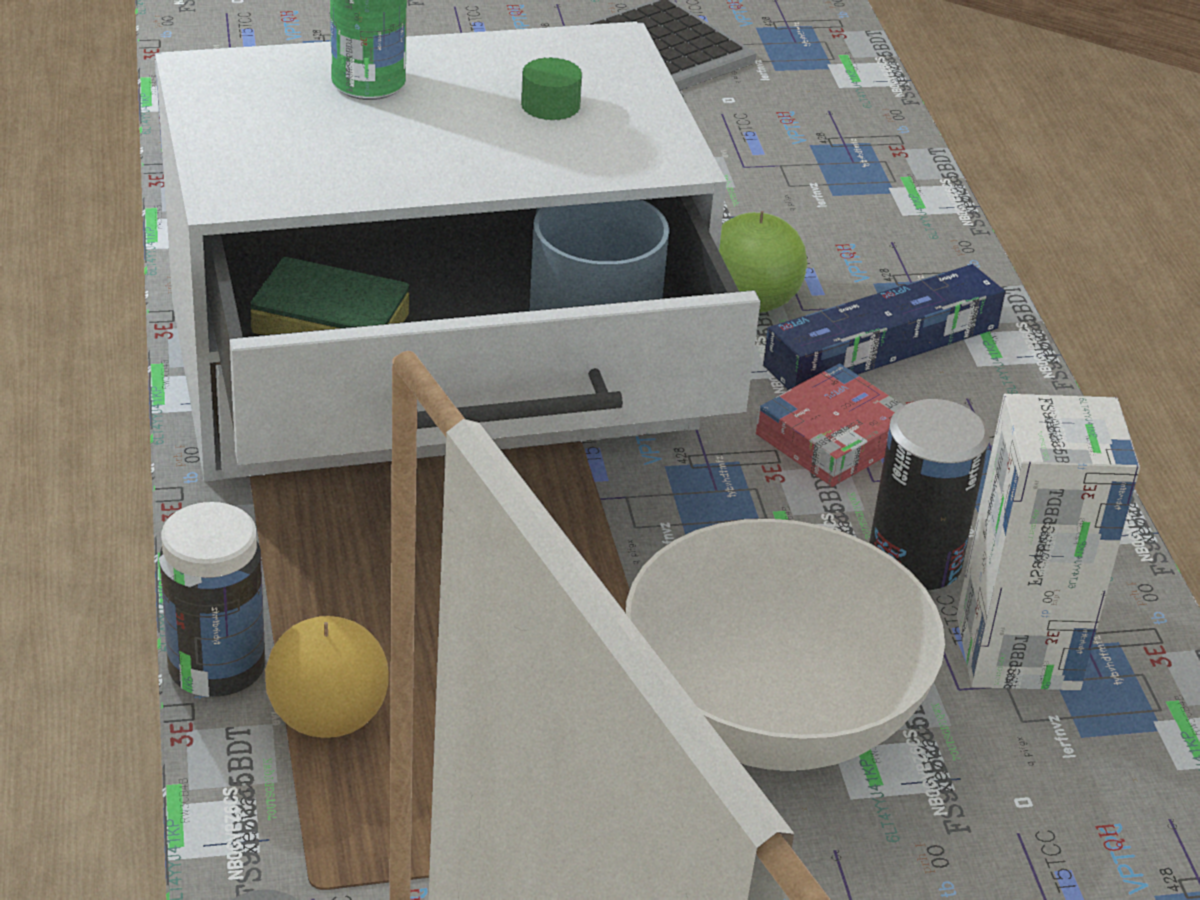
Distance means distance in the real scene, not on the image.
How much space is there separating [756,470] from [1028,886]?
1.339ft

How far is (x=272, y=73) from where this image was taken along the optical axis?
164.4 cm

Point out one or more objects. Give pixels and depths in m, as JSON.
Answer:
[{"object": "jar", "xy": [212, 599], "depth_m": 1.396}, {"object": "can", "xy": [930, 489], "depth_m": 1.513}]

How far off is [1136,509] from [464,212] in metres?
0.532

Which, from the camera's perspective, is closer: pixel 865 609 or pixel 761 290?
pixel 865 609

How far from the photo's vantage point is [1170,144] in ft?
12.405

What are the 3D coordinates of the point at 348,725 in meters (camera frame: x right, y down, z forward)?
(-0.153, 0.168, 1.403)

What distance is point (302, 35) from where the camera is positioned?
2.126 meters

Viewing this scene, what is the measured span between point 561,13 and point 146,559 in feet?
3.280

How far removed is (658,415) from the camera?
1517 millimetres

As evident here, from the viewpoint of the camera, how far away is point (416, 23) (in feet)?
7.078

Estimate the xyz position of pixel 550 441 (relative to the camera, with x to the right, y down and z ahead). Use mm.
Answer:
(-36, -6, 1658)

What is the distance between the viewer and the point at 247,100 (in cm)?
161.3

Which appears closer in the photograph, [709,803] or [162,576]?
[709,803]

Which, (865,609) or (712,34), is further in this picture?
(712,34)

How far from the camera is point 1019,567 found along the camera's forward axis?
1.438 metres

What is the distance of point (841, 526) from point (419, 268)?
35.1 cm

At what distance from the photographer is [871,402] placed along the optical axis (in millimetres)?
1693
